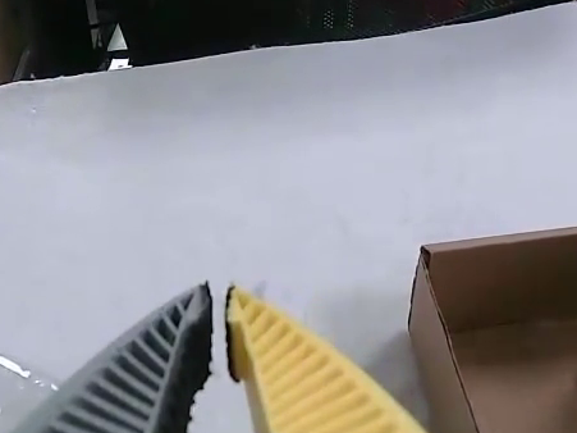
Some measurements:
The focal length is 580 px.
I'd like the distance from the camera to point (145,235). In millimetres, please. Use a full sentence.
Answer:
The camera sees point (145,235) at a depth of 310mm.
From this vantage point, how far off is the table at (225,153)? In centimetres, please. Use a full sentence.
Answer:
From the viewpoint of this photo, the table at (225,153) is 36.1cm away.
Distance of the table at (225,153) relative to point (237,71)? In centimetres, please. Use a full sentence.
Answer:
The real-world distance between point (237,71) and the table at (225,153) is approximately 9.9cm.
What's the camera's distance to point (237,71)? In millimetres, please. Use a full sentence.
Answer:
From the lens, point (237,71) is about 431mm away.
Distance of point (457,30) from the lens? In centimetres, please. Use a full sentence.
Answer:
From the lens, point (457,30) is about 45.2cm away.
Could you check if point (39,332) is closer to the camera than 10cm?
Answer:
no
